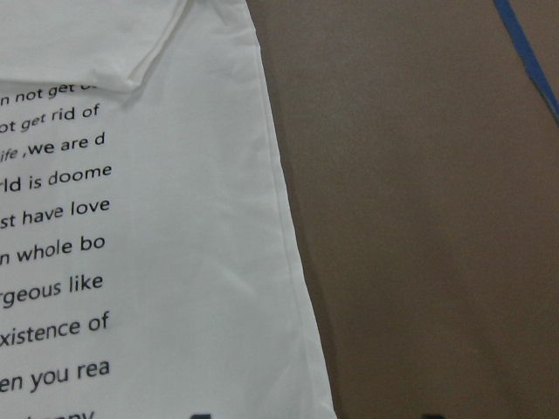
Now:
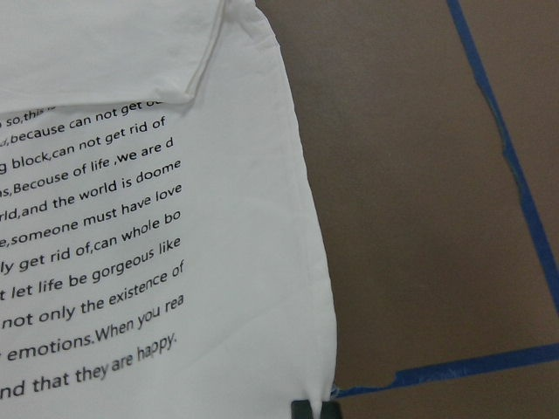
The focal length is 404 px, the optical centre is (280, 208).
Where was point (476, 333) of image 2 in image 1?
out of view
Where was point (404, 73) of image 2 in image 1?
[436, 63]
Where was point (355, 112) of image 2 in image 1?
[374, 110]
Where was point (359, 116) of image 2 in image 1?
[378, 116]
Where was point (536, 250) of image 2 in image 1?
out of view
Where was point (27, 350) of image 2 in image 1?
out of view
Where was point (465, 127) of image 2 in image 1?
[519, 132]
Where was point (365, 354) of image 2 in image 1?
out of view
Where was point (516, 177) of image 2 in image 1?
out of view
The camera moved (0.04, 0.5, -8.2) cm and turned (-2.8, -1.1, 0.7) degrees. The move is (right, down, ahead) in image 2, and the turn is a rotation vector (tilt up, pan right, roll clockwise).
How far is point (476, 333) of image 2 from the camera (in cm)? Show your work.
Match in image 1: out of view, so can't triangulate
Depth ≈ 26.7 cm
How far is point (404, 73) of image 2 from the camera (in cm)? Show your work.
Match in image 1: (436, 63)
Lens distortion: small
Corrected for the turn = (436, 63) rotated by (2.8, 1.1, -0.7) degrees = (446, 37)
Shift in x = 446 - 404 = 42 px
Pixels from centre = 446 - 280 = 166 px
Depth = (focal length · move right - pixels from centre · move ahead) / shift = (404 · 0.04 - 166 · (-8.2)) / 42 = (16.16 - (-1361.2)) / 42 = 1377.36 / 42 = 32.8 cm
